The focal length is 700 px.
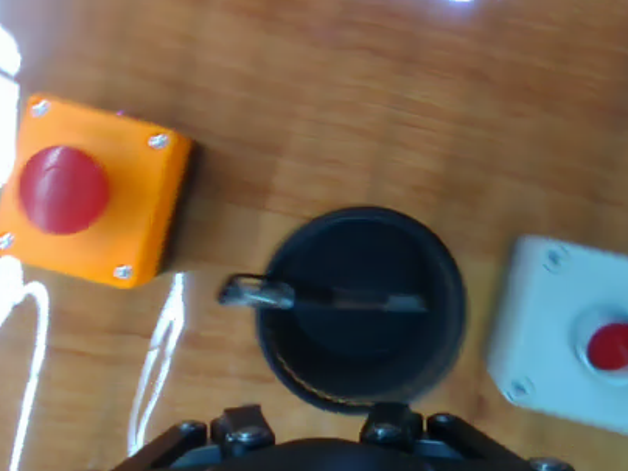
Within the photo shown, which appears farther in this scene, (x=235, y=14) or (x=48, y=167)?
(x=235, y=14)

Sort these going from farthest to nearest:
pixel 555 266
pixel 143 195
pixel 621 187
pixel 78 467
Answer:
1. pixel 78 467
2. pixel 621 187
3. pixel 143 195
4. pixel 555 266

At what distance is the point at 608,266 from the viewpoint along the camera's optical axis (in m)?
0.302

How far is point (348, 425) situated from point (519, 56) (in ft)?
0.733

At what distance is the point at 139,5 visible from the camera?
389 millimetres

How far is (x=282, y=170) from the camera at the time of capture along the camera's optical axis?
1.278ft

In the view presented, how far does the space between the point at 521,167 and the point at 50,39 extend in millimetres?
270

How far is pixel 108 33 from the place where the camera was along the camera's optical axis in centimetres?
39.1

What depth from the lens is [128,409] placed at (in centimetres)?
40.2

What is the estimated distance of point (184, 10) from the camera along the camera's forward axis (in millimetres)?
388

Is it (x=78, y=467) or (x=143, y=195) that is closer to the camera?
(x=143, y=195)

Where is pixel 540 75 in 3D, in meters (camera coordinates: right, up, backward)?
(0.123, 0.087, -0.379)

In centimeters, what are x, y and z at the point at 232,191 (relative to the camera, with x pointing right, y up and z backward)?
(-4.6, 2.4, -39.2)

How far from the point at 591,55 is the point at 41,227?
0.293 metres

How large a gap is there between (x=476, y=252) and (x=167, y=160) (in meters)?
0.174

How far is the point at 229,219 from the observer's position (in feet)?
1.288

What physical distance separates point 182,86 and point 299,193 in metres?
0.088

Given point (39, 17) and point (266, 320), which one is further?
point (39, 17)

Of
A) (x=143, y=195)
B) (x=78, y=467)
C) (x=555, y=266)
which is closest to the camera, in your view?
(x=555, y=266)

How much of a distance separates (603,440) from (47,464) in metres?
0.312

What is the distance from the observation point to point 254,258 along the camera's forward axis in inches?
15.47

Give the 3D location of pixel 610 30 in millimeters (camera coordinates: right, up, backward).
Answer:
(160, 111, -375)

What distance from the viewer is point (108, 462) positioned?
1.326 feet
